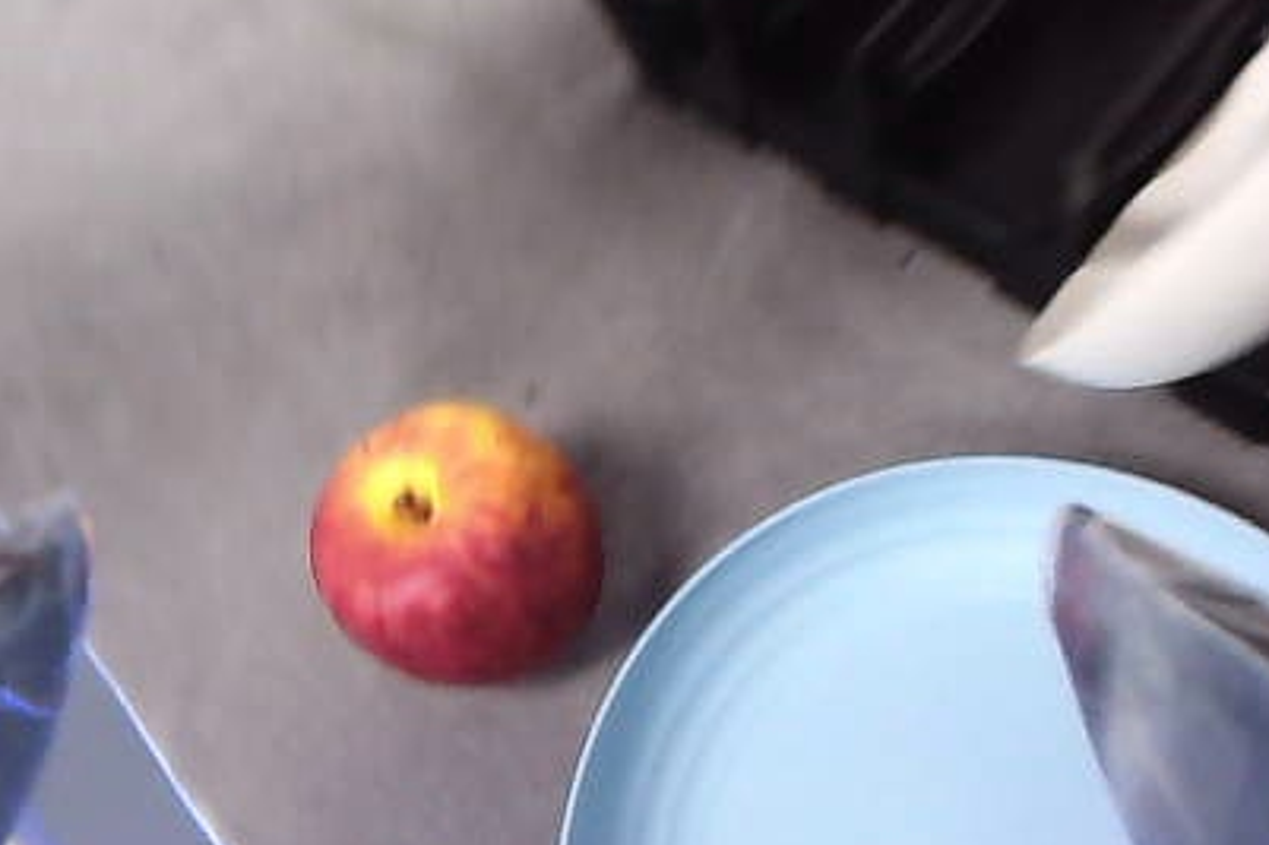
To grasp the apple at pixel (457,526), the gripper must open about 7.7 centimetres.
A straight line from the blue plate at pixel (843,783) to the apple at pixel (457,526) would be 11.3 centimetres long.
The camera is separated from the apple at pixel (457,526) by 36.0 centimetres.
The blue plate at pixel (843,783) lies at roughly 34.6 centimetres from the camera.
